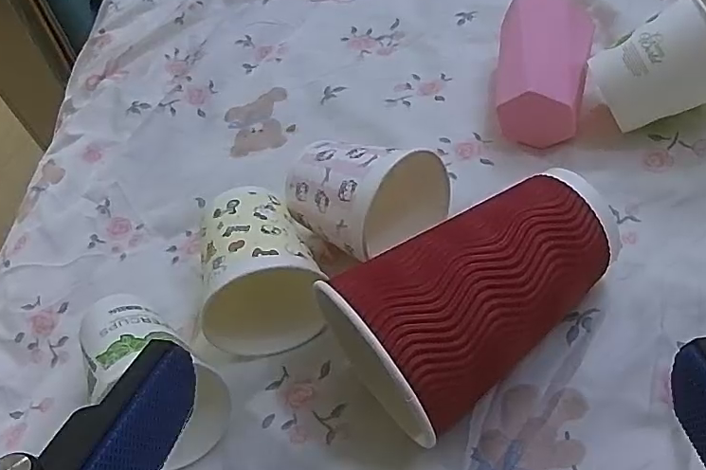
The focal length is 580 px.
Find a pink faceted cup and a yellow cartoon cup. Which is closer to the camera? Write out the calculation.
Pink faceted cup: pixel (542, 80), depth ≈ 34.6 cm
Yellow cartoon cup: pixel (253, 274), depth ≈ 25.8 cm
Compare the depths: 25.8 < 34.6
Closer to the camera: yellow cartoon cup
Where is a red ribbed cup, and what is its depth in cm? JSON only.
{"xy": [471, 298], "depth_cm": 22.9}
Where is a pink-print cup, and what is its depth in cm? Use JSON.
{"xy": [362, 193], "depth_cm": 28.3}
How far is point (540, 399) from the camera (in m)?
0.25
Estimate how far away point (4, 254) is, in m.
0.36
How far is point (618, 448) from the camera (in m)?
0.23
